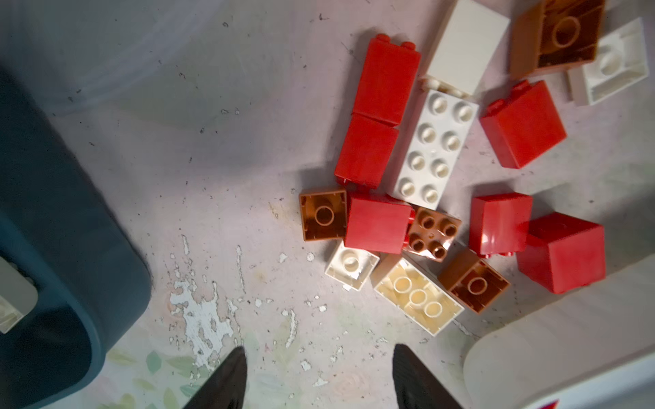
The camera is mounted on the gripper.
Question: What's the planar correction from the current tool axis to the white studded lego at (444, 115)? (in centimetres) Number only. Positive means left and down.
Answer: [-7.7, -7.7]

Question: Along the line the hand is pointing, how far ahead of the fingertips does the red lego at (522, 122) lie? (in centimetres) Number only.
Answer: 9.1

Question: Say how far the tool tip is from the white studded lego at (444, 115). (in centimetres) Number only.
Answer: 14.1

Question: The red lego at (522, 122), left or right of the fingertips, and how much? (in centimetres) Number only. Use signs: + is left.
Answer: -12.6

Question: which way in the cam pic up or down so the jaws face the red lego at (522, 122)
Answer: up

